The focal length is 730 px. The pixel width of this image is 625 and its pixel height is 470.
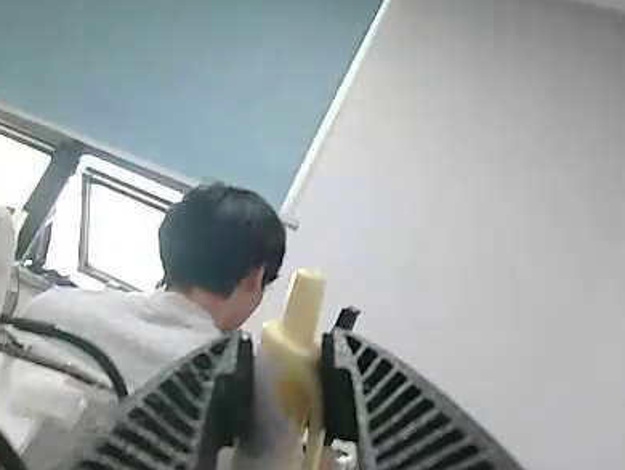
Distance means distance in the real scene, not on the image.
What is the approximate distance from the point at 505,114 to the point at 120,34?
128.7cm

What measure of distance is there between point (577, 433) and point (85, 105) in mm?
1744

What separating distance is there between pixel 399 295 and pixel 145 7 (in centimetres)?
132.0

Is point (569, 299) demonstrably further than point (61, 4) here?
No

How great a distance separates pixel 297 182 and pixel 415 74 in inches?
18.14

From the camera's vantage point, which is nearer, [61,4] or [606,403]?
[606,403]

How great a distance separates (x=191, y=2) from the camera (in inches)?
93.59

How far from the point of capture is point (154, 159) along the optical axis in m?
2.22

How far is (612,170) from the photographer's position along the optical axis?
183.0 centimetres

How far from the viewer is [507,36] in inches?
79.91

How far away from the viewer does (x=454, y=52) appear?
2.06m

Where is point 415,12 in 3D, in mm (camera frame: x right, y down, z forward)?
(306, -660, 2131)

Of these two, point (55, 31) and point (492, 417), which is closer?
point (492, 417)

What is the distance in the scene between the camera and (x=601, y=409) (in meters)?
1.52

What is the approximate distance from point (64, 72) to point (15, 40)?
0.26 m

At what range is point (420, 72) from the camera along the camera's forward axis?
6.775 ft

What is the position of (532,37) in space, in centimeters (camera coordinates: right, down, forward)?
(61.6, -55.1, 200.8)

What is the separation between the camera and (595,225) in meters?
1.80

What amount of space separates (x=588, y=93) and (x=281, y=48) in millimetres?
911

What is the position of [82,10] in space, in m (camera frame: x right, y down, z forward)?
(-0.781, -0.763, 2.482)

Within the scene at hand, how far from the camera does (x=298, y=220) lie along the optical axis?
2011mm
